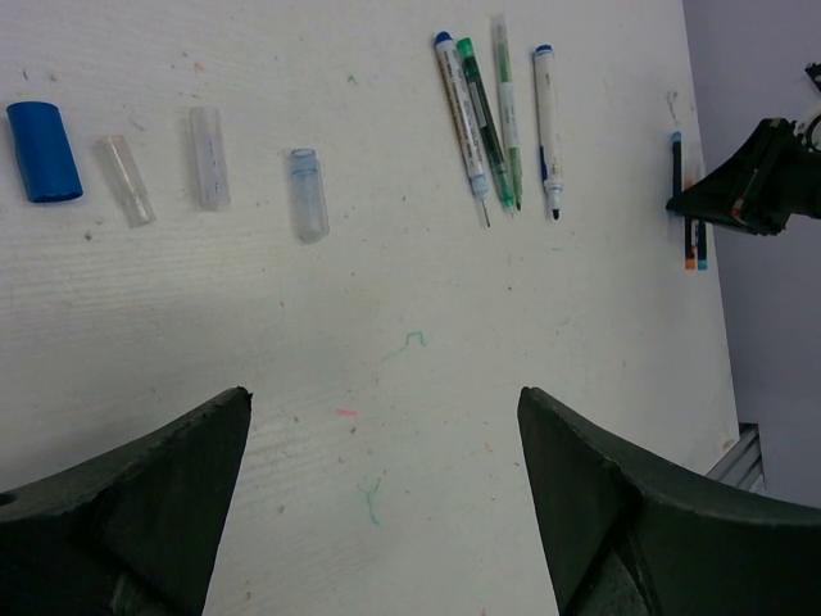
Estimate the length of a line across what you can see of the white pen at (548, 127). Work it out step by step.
Physical span ≈ 13.7 cm
Edges: (543, 45), (555, 218)
Span in the image = √((555 - 543)² + (218 - 45)²) = 173 px
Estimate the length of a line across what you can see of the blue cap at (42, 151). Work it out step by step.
Physical span ≈ 3.2 cm
Edges: (28, 102), (57, 200)
Span in the image = √((57 - 28)² + (200 - 102)²) = 102 px
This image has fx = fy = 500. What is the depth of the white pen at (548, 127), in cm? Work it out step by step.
Depth = focal length · physical span / span in the image = 500 · 13.7 / 173 = 39.6 cm
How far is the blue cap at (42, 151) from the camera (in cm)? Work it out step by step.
Depth = focal length · physical span / span in the image = 500 · 3.2 / 102 = 15.7 cm
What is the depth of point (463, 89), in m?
0.32
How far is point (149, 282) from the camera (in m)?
0.20
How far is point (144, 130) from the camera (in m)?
0.20
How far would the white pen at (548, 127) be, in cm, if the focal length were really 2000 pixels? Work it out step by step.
Depth = focal length · physical span / span in the image = 2000 · 13.7 / 173 = 158.4 cm
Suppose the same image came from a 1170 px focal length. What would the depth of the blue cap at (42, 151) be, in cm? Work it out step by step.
Depth = focal length · physical span / span in the image = 1170 · 3.2 / 102 = 36.7 cm
